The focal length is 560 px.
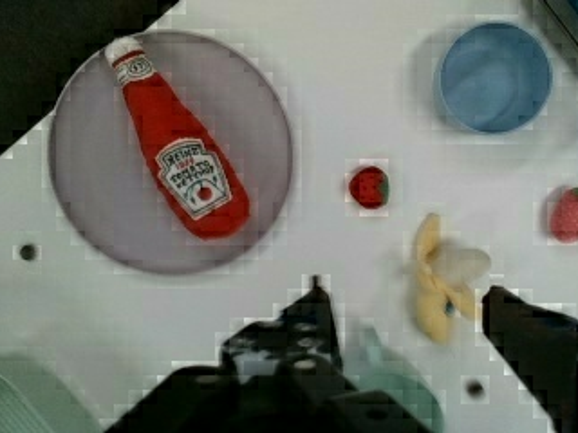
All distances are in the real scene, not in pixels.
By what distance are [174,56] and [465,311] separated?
40.2 centimetres

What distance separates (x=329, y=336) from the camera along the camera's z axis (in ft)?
0.41

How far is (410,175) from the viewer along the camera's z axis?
23.45 inches

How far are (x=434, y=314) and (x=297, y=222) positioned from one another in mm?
174

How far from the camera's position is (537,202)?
598 millimetres

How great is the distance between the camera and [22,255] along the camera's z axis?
1.930 feet

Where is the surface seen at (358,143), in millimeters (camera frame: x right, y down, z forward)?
(75, -79, 597)

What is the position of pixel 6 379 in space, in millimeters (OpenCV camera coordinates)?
(-288, 167, 579)

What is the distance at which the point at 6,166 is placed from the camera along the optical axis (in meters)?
0.59

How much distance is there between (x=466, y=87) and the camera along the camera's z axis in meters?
0.59

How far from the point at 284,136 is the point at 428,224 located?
0.593 ft

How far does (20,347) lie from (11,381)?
0.04m

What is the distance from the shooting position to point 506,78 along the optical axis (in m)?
0.58

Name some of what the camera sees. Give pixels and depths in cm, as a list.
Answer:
- pink strawberry [575,213]: 57.3 cm
- grey plate [93,197]: 57.7 cm
- blue cup [494,76]: 58.3 cm
- banana [439,287]: 57.5 cm
- small red strawberry [369,186]: 58.9 cm
- ketchup bottle [177,154]: 52.5 cm

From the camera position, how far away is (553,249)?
1.963 feet
